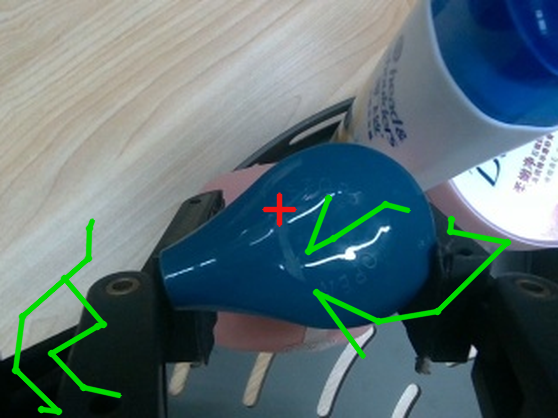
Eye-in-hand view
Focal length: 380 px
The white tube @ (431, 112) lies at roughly 9.3 centimetres from the camera.
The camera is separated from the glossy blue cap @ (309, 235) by 7.2 centimetres.
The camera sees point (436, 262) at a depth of 7.7 centimetres.
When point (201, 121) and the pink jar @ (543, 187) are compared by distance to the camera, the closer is the pink jar @ (543, 187).
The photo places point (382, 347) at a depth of 21.4 centimetres.
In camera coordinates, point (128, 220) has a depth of 21.6 centimetres.
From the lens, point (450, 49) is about 8.2 centimetres away.
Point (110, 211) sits 21.6 centimetres from the camera.
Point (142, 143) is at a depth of 22.5 centimetres.
